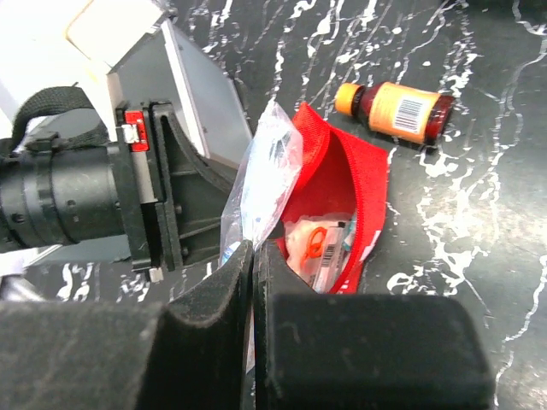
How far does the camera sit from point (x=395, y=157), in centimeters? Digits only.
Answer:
32
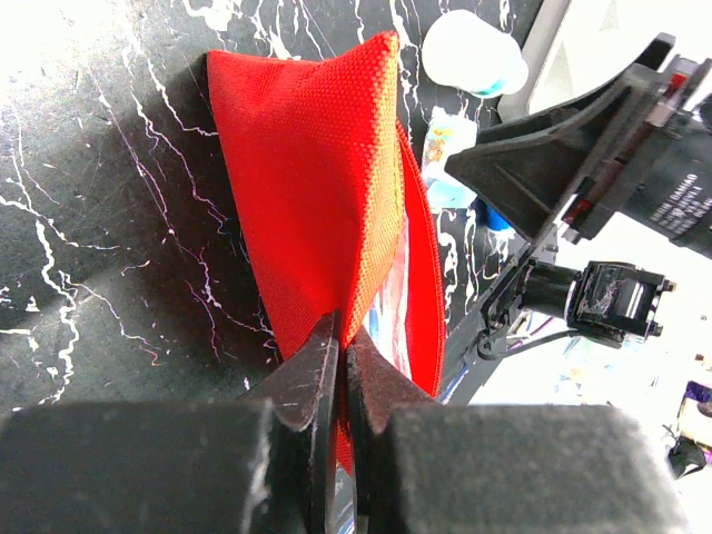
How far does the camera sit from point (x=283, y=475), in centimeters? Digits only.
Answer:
4
